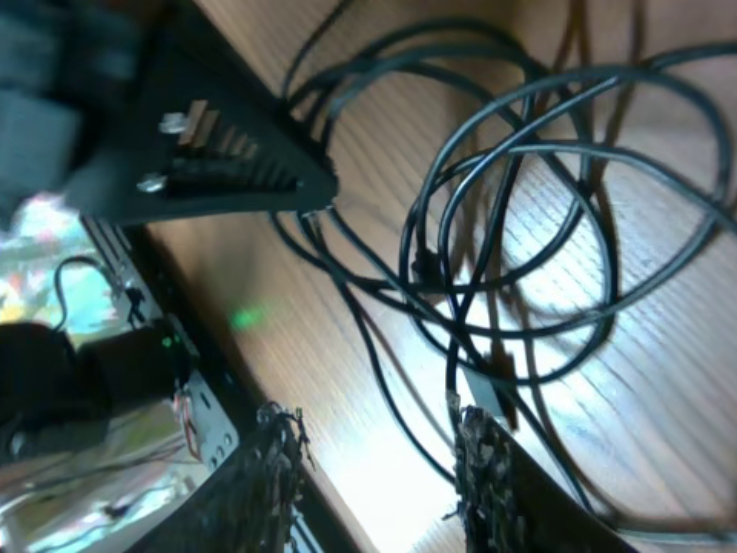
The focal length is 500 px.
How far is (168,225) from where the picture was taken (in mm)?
428

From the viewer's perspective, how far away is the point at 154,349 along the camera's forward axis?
38.4 centimetres

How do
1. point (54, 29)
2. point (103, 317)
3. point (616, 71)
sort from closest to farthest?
point (54, 29), point (616, 71), point (103, 317)

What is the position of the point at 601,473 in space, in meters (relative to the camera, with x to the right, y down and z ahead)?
(0.102, 0.087, 0.218)

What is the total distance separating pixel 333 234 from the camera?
298mm

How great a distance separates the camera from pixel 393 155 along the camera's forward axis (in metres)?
0.259

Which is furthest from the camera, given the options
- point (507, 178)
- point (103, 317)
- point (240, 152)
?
point (103, 317)

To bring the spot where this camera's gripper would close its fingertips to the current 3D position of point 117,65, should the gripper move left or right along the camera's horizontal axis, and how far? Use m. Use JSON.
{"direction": "left", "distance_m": 0.061}

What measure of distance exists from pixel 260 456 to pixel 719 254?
17.4 centimetres

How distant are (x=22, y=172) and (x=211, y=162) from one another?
5.3cm

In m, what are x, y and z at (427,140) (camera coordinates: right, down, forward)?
(0.029, -0.067, 0.244)

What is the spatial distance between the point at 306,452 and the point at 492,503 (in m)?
0.313

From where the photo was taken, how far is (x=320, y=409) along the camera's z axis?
0.338 m

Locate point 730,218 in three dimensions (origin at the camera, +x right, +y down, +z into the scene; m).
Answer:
(0.125, -0.020, 0.171)

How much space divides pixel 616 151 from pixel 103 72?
0.566 ft

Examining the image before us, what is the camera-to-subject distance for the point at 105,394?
35.0 cm

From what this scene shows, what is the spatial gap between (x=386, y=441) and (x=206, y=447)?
170 mm

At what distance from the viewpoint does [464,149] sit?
0.232m

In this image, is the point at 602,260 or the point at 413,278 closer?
the point at 602,260

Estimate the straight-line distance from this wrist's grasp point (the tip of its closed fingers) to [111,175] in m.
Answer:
0.108

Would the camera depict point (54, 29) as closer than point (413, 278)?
Yes

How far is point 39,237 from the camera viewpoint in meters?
0.969

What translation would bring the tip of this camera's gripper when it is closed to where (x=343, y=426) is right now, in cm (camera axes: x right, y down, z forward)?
(-1.6, 6.3, 23.1)

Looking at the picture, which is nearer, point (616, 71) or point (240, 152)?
point (240, 152)

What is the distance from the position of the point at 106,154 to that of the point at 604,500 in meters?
0.236

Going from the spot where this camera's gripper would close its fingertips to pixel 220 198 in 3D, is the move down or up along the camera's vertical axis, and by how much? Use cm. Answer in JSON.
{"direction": "up", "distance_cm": 6.0}

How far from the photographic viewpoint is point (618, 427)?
21.0 cm
